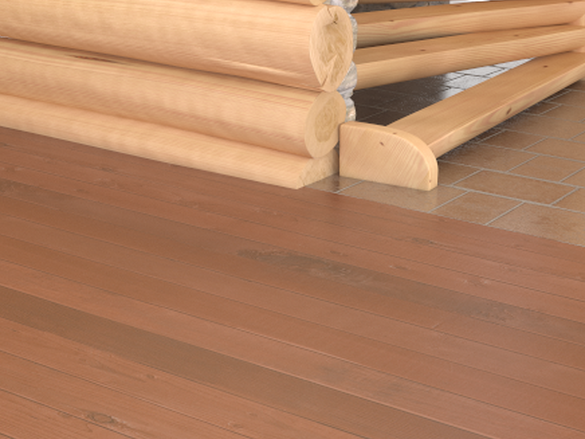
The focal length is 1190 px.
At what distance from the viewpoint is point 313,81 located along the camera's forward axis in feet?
18.7

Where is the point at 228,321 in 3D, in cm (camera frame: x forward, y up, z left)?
(434, -37, 23)

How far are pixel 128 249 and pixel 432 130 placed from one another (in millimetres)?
1882

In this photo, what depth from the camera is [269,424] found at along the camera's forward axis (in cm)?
361

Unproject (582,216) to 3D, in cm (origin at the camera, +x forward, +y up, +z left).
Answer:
(545, 1, -135)

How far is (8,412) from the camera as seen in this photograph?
146 inches

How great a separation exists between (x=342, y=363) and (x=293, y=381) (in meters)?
0.21

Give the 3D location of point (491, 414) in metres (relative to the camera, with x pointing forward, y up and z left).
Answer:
(3.65, -0.60, -0.62)

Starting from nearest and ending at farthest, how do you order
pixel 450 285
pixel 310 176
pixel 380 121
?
pixel 450 285
pixel 310 176
pixel 380 121

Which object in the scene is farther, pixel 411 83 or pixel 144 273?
pixel 411 83

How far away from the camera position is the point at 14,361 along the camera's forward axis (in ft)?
13.3

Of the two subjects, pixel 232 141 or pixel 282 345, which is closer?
pixel 282 345

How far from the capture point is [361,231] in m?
5.26

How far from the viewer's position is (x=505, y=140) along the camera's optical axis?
22.1 feet

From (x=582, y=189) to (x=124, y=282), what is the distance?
2.42 metres

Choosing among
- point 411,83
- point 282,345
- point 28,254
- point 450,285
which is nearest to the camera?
point 282,345

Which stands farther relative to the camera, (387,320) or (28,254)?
(28,254)

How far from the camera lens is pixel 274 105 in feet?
19.3

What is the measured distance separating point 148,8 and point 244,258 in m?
1.80

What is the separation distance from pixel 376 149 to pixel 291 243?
3.29 ft

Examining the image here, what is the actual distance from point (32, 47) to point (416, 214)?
2665 millimetres

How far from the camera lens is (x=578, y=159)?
6.37 metres

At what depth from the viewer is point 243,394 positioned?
3.80 m
